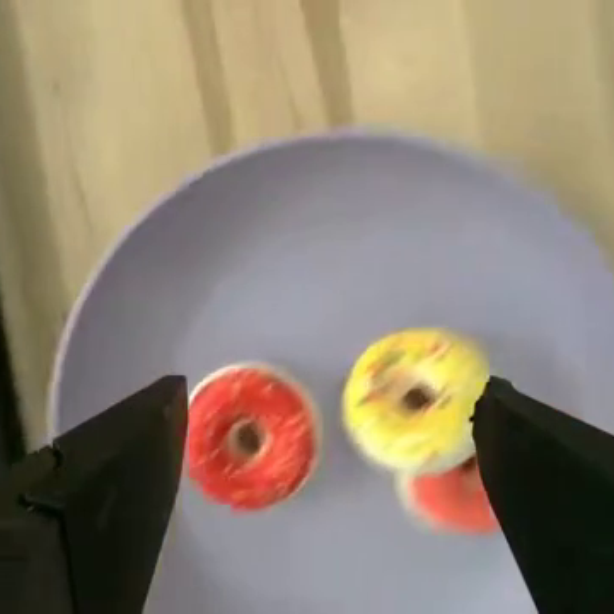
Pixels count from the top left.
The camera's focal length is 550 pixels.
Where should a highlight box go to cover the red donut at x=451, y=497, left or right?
right
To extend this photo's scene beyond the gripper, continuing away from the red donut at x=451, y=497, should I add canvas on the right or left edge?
left
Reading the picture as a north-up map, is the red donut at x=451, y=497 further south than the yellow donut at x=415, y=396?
yes
